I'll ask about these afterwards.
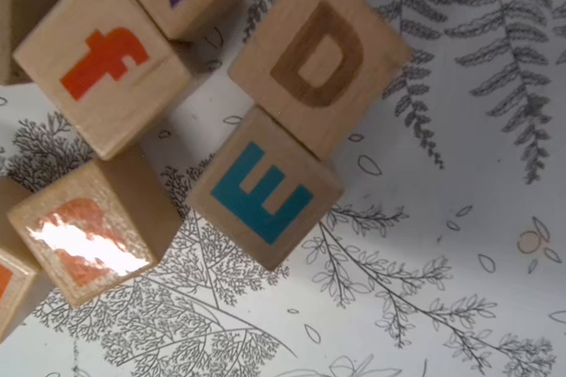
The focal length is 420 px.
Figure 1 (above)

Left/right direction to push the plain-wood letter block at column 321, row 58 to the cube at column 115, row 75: left.
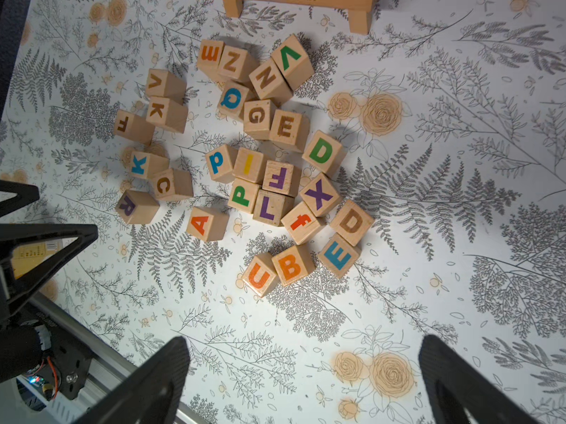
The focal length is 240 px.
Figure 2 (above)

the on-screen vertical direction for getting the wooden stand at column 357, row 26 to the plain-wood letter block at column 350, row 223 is down
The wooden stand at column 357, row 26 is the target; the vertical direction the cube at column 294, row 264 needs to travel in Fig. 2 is up.
